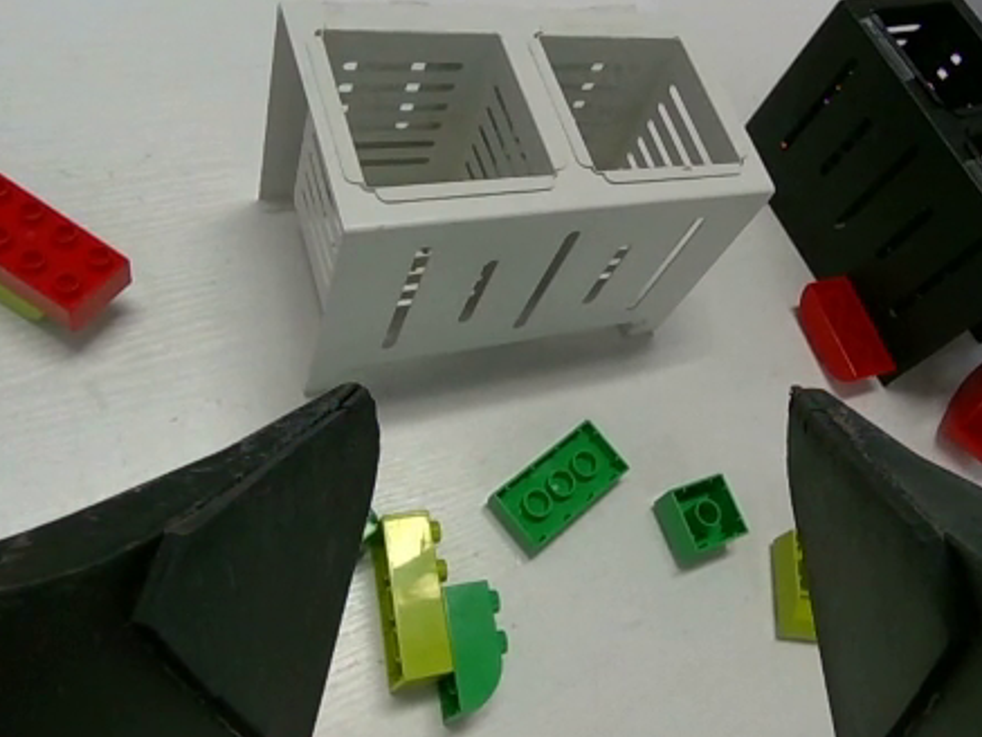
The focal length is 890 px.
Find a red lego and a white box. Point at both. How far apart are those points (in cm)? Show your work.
Red lego: pixel (14, 241), depth: about 34.3 cm
White box: pixel (540, 214), depth: about 33.2 cm
Gap across the image: about 20.8 cm
Depth gap = 34.3 - 33.2 = 1.1 cm
Distance = sqrt(gap across the image^2 + depth gap^2) = sqrt(20.8^2 + 1.1^2) = 20.8 cm
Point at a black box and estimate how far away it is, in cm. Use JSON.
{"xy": [933, 185], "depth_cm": 46.8}
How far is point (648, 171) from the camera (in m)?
0.360
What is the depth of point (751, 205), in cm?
39.0
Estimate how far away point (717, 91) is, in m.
0.405
